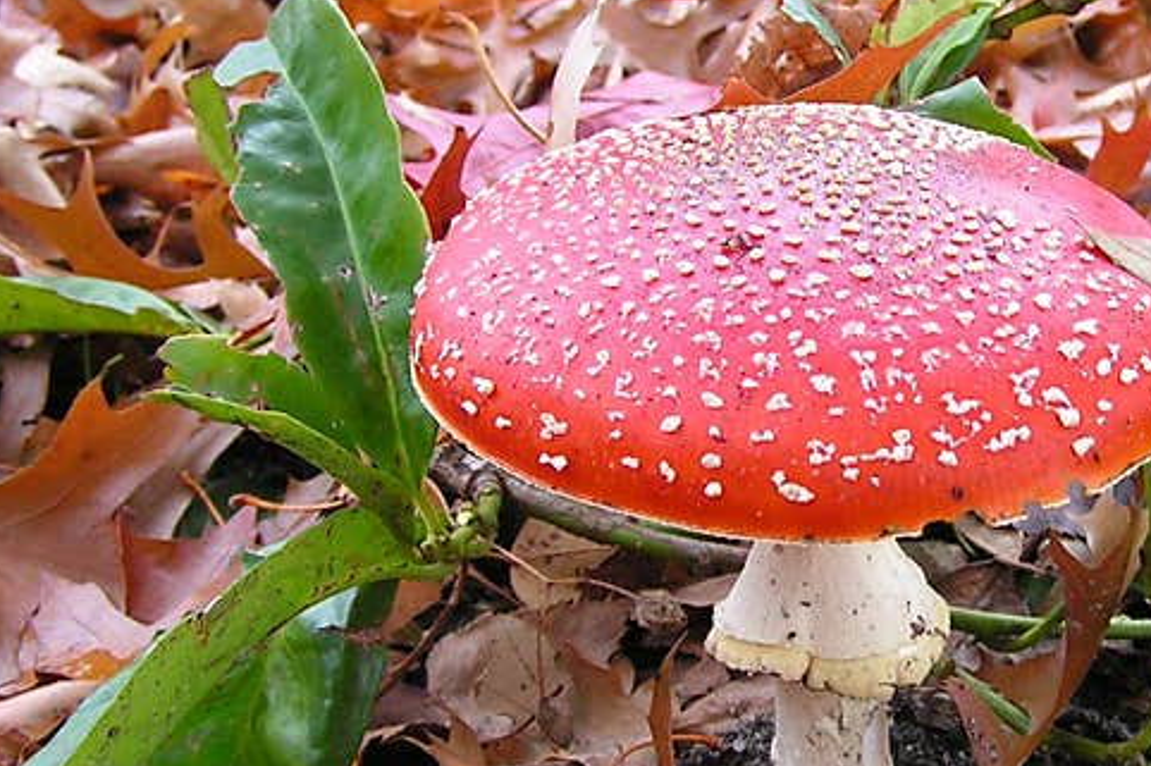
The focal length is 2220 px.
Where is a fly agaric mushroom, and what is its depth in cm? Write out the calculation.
Pixel: (805, 383)
Opposite edges: (426, 268), (1121, 476)
Size in pixels = sqrt((1121 - 426)^2 + (476 - 268)^2) = 725 px
Real size: about 10.4 cm
Distance from the camera = focal length * real size / size in pixels = 2220 * 10.4 / 725 = 31.8 cm
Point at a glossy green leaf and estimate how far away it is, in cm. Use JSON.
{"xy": [335, 225], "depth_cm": 38.2}
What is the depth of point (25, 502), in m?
0.43
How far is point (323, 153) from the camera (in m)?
0.38
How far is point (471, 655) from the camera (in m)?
0.42
